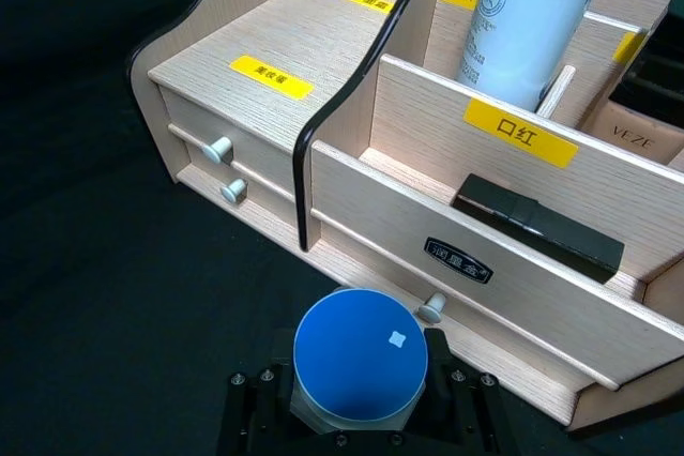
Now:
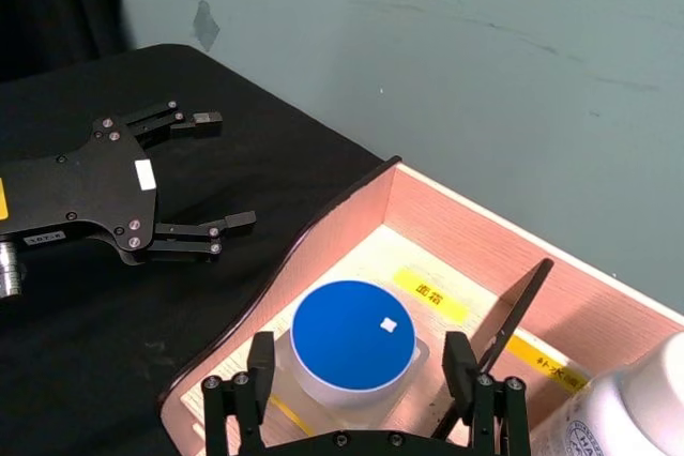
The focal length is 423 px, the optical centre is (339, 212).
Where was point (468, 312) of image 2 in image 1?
hidden
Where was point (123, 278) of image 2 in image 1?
[93, 70]
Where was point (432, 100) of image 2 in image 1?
out of view
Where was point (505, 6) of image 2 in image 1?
out of view
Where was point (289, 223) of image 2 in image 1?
hidden
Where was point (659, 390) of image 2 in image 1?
out of view
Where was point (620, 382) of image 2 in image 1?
out of view
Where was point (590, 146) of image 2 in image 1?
out of view
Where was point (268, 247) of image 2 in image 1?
hidden
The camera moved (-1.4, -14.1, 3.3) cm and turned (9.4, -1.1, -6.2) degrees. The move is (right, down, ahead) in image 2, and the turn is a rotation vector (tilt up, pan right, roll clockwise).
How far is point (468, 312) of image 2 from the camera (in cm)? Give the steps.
In image 1: hidden, so can't triangulate
Depth by eye ≈ 26.0 cm
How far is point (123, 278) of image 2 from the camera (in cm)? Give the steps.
In image 1: (93, 70)
Lens distortion: small
Without the rotation = (93, 70) rotated by (-9.4, 1.1, 6.2) degrees = (126, 121)
Shift in y = 121 - 278 = -157 px
Pixels from centre = 121 - 212 = -91 px
Depth = (focal length * move down - pixels from centre * move ahead) / shift = (423 * (-14.1) - (-91) * 3.3) / (-157) = (-5964.3 - (-300.3)) / (-157) = -5664 / (-157) = 36.1 cm
